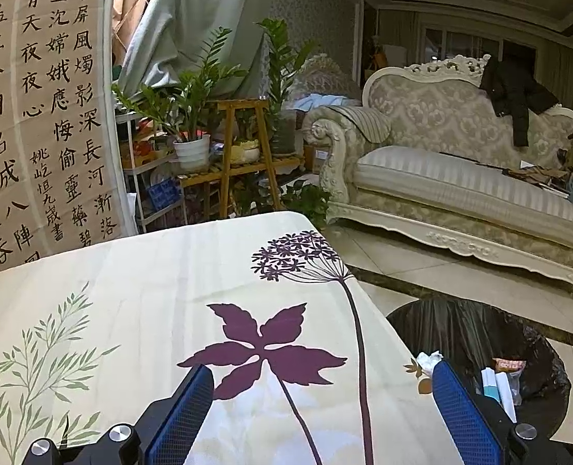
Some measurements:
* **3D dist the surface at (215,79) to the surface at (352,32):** 3.89 m
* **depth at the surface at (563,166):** 1.35 m
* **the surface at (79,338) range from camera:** 0.27 m
